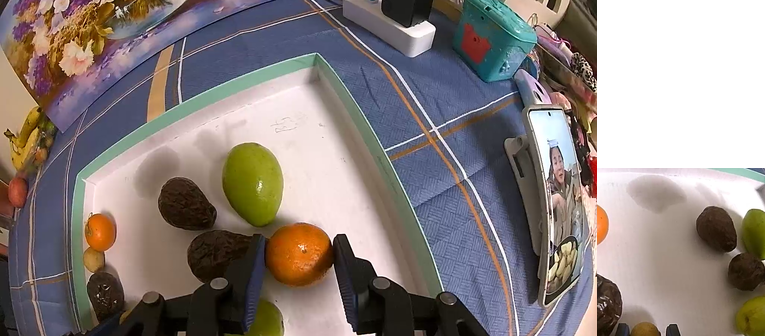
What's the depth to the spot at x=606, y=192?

163 mm

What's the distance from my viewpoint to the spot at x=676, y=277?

156 mm

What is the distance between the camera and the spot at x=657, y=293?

145 mm

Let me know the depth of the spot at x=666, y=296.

147 mm

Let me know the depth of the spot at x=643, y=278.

145 mm

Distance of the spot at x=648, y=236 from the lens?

161 mm

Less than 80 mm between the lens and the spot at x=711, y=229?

no

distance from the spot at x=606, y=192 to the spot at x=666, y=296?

109 mm

